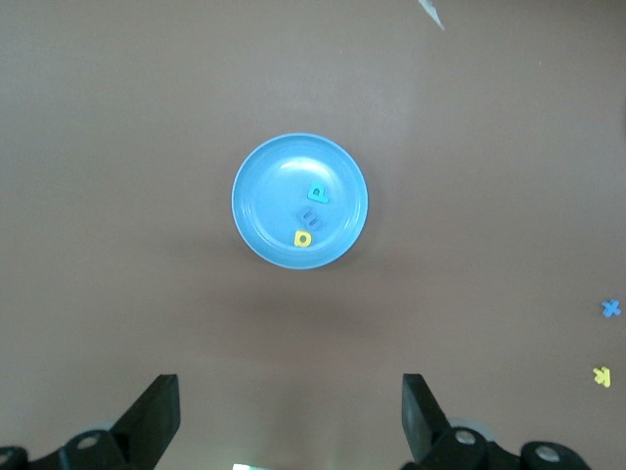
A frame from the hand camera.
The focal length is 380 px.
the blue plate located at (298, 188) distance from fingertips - 42.2 centimetres
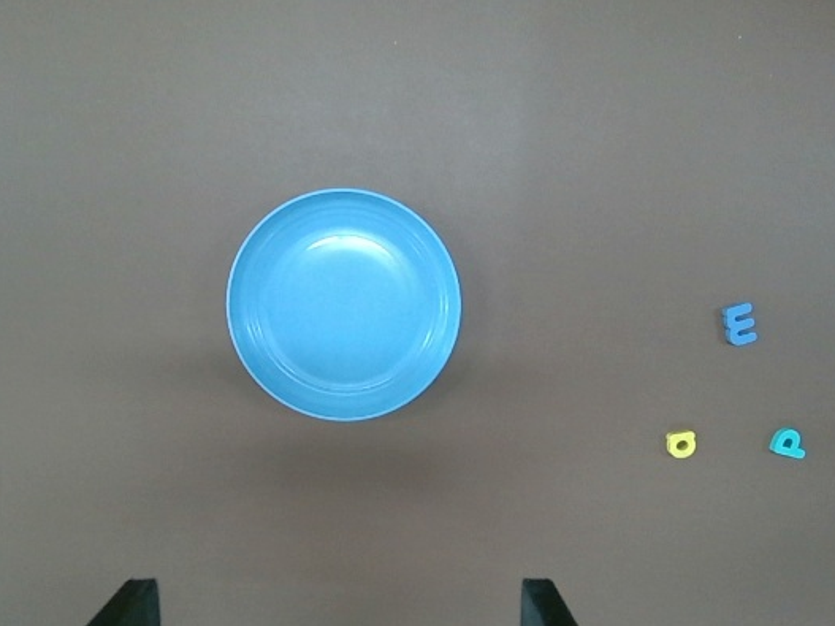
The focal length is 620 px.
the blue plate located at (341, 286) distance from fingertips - 38.9 centimetres
